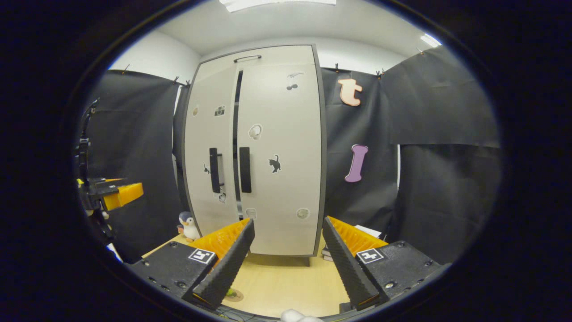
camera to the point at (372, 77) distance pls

Estimated at 80.9 cm.

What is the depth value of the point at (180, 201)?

Roughly 103.0 cm from the viewpoint.

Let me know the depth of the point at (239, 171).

Depth: 40.9 cm.

